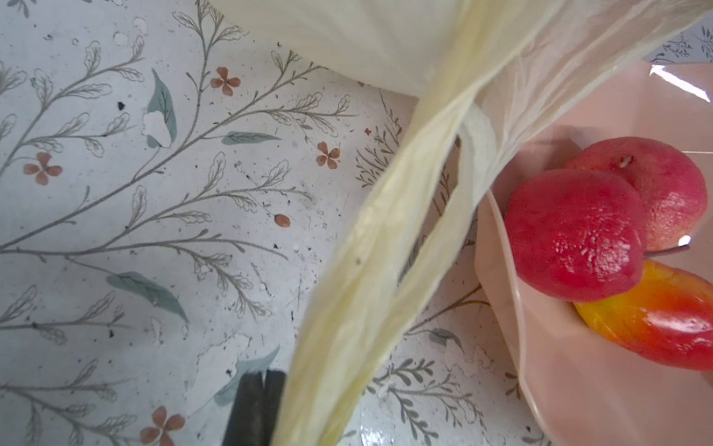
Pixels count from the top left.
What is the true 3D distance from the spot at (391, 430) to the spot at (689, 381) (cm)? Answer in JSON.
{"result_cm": 17.6}

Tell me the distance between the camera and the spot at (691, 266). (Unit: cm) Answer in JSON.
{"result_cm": 28.6}

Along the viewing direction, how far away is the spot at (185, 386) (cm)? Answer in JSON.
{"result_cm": 13.7}

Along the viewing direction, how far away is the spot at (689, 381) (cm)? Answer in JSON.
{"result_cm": 25.5}

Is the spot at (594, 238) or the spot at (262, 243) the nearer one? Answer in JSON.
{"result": "spot at (262, 243)"}

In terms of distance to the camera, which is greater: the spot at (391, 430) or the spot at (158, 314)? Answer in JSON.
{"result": "spot at (391, 430)"}

